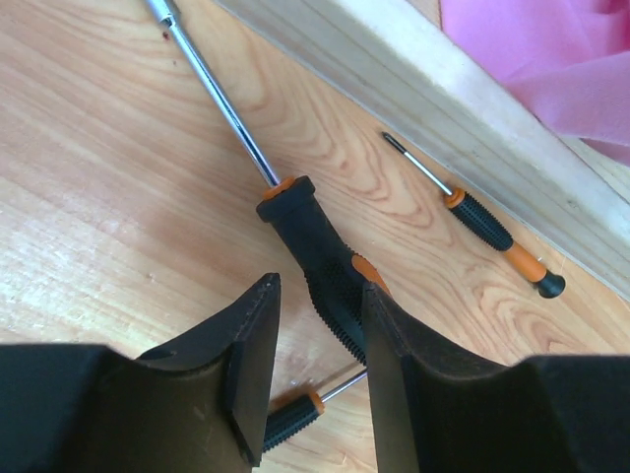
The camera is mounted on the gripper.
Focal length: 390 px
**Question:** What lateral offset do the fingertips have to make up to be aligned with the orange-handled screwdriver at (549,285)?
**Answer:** right 13 cm

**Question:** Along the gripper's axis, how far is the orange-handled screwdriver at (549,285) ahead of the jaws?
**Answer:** roughly 4 cm

